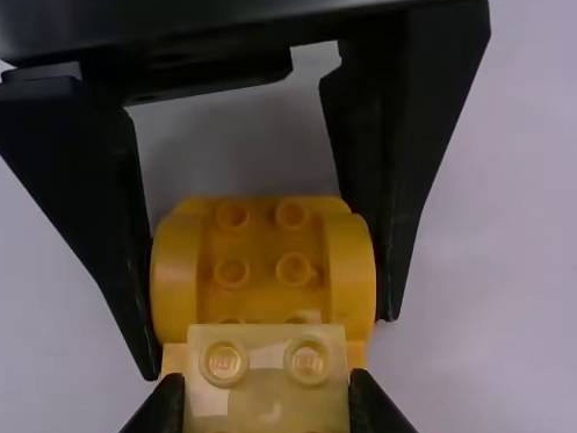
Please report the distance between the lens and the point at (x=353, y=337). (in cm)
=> 10.2 cm
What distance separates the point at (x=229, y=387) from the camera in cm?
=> 8.8 cm
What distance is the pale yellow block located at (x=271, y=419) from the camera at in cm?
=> 8.6 cm
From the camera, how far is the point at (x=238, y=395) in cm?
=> 8.8 cm
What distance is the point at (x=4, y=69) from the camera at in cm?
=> 17.8 cm
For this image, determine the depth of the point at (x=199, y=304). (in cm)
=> 9.9 cm
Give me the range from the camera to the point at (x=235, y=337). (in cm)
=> 9.2 cm
